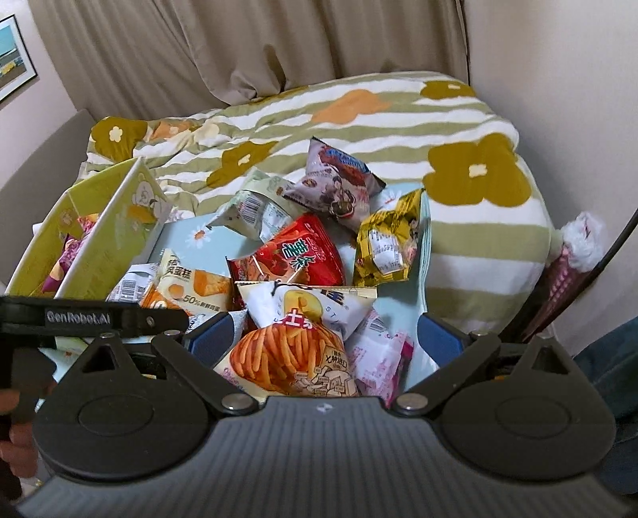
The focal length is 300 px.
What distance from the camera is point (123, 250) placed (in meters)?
0.353

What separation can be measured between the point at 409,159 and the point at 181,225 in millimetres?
546

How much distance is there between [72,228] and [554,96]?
1215mm

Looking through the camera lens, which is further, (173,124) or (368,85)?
(173,124)

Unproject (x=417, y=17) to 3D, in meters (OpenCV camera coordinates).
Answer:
(0.412, -1.010, 0.961)

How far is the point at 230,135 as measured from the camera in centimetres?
105.3

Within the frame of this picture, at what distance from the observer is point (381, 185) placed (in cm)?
38.3

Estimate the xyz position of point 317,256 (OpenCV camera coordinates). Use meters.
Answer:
(-0.005, 0.008, 0.266)

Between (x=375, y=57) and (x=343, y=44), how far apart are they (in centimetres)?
16.0

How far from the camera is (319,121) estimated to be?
3.034ft

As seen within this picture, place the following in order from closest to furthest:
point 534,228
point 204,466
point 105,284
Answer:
point 204,466
point 105,284
point 534,228

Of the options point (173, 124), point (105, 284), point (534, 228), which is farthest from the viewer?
point (173, 124)

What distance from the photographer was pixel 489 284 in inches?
20.09

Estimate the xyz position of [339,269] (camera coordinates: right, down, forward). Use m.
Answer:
(0.015, 0.021, 0.275)

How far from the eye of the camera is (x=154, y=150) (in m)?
1.065

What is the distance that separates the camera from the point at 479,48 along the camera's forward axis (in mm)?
890

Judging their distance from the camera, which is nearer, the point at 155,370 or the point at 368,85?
the point at 155,370

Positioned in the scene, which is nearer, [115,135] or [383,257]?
[383,257]

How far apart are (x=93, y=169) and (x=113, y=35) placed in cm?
74.6

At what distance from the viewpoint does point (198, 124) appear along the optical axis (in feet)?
4.058

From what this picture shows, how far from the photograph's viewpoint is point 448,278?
20.74 inches

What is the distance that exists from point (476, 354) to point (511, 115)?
111.0 cm

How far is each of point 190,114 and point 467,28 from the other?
4.818ft
